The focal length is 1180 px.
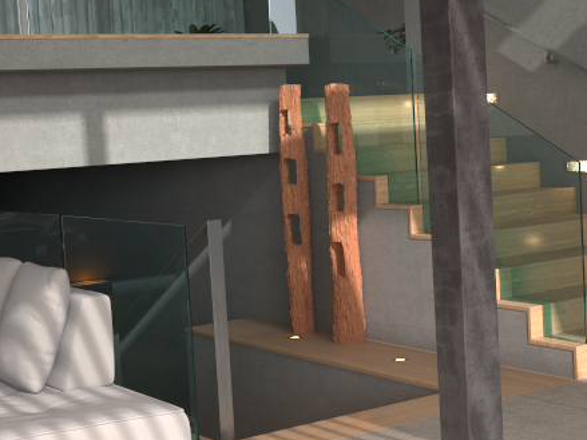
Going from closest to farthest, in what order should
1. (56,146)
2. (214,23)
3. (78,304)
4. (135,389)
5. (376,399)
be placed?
1. (78,304)
2. (135,389)
3. (376,399)
4. (56,146)
5. (214,23)

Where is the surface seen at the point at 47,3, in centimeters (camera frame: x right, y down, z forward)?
(-144, -127, 697)

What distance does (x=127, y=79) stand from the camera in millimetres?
7366

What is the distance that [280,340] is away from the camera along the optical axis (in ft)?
25.1

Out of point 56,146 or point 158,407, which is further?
point 56,146

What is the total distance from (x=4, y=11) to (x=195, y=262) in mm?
3050

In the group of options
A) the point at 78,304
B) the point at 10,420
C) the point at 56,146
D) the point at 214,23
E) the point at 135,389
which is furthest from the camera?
the point at 214,23

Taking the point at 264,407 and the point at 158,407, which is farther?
the point at 264,407

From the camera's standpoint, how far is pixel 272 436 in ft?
17.4

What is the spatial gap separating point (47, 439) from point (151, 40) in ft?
11.8

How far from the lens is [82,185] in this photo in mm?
11035

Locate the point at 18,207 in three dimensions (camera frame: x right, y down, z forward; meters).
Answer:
(-2.88, -0.13, 12.48)

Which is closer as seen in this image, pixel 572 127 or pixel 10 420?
pixel 10 420

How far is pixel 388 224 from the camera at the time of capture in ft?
23.6

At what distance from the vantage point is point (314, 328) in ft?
26.2

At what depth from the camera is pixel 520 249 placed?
20.9 feet

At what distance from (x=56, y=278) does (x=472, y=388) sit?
82.1 inches

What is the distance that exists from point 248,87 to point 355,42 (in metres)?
0.83

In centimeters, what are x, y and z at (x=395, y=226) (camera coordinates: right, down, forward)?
(62, 4, 715)

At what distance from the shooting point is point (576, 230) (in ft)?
19.8

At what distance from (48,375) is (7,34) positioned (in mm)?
2800

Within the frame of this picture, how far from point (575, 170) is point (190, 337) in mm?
2213

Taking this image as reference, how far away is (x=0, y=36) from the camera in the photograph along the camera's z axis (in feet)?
21.7
